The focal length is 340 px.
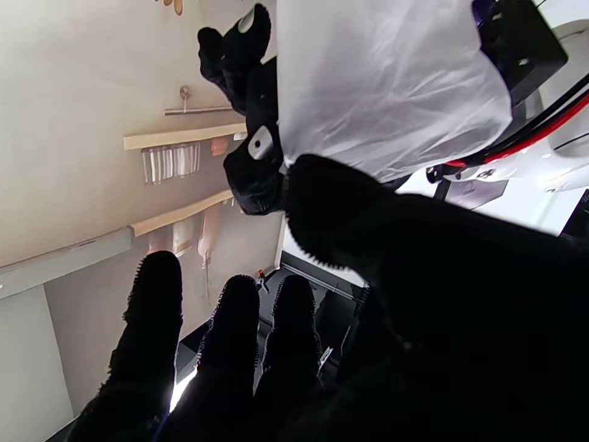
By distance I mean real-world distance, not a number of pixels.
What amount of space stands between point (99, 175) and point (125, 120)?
0.120 m

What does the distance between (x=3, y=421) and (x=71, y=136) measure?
55.4cm

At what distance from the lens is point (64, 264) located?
62.0 cm

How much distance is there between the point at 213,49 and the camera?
187 mm

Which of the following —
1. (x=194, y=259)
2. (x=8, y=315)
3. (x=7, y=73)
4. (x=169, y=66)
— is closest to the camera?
(x=7, y=73)

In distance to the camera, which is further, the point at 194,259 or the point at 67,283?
the point at 194,259

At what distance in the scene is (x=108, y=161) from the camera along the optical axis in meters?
0.647

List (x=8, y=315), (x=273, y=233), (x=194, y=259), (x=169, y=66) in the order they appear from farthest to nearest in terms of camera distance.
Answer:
(x=273, y=233), (x=194, y=259), (x=169, y=66), (x=8, y=315)

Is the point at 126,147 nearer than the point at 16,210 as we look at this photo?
No

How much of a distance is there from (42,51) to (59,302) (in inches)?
17.81

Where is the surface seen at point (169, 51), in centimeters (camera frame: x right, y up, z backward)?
(-25.9, 35.2, -68.2)

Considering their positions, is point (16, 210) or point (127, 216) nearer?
point (16, 210)

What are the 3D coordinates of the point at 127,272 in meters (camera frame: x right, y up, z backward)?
(-0.379, -0.117, -0.748)

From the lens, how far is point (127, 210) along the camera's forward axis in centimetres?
71.3

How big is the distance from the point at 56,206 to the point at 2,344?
0.260m

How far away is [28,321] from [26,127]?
0.348m

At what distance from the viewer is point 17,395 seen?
0.616m

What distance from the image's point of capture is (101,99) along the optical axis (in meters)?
0.604

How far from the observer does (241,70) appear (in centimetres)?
17.0

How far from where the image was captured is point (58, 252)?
61.0 centimetres

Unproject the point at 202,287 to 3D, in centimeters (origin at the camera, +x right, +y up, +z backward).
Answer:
(-27.4, -19.8, -99.0)

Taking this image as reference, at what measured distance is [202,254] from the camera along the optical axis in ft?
3.108

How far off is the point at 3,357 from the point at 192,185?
50.2 centimetres
